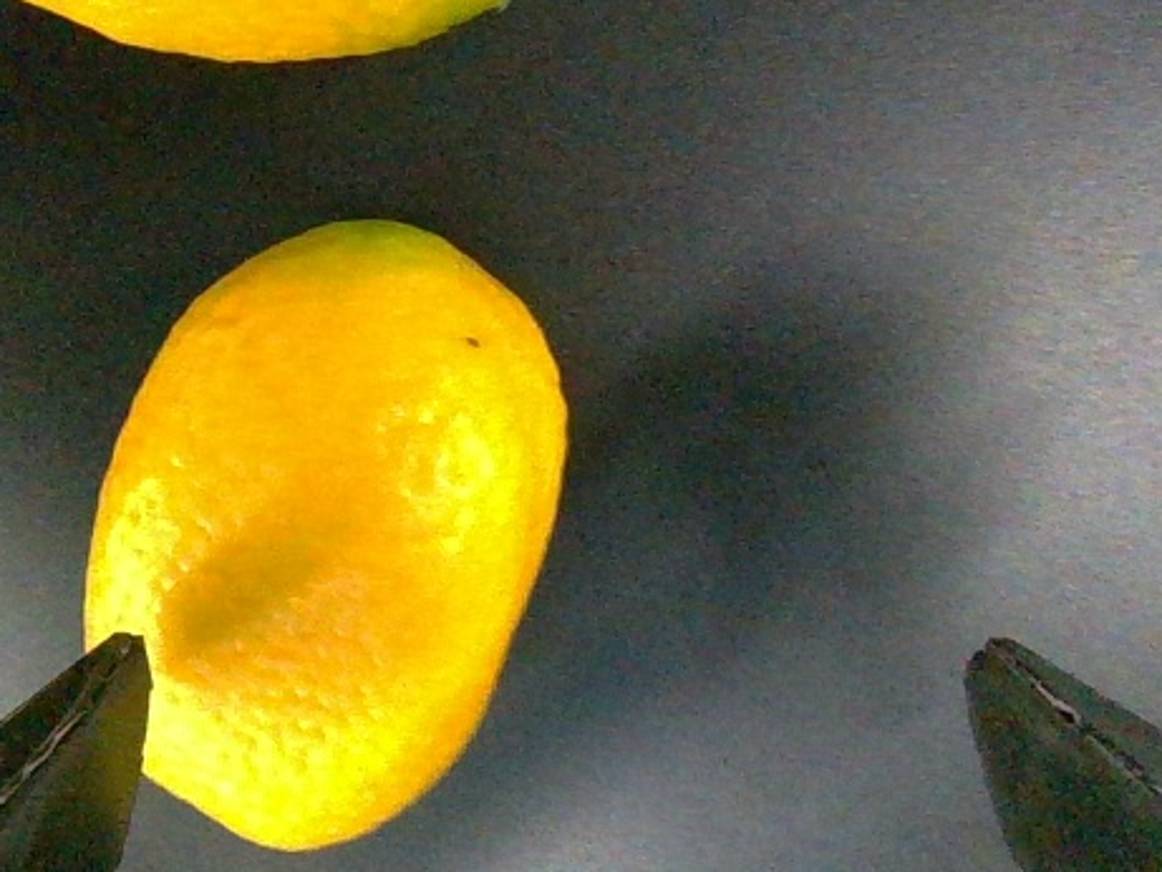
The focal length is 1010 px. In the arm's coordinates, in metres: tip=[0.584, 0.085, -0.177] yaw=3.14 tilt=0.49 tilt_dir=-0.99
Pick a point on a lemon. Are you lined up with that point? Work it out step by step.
Lemon: at (331, 527)
Going straight down, the gripper lands at: (622, 556)
Offset right in the image: about -0.024 m
Offset up in the image: about 0.013 m
Image right, in the arm's axes = (cos(yaw), sin(yaw)) = (cos(3.14), sin(3.14)) = (-1.000, 0.002)
Image up, in the arm's axes = (-sin(yaw), cos(yaw)) = (-0.002, -1.000)
Move = offset right * image right + offset up * image up = -0.024 * (-1.000, 0.002) + 0.013 * (-0.002, -1.000) = (0.024, -0.013) m
New position = tip + move = (0.584, 0.085) + (0.024, -0.013) = (0.608, 0.072) m
Length of the move = sqrt(0.024^2 + (-0.013)^2) = 0.027 m
Lined up (within 0.02 m)? 0.027 >= 0.02, so no
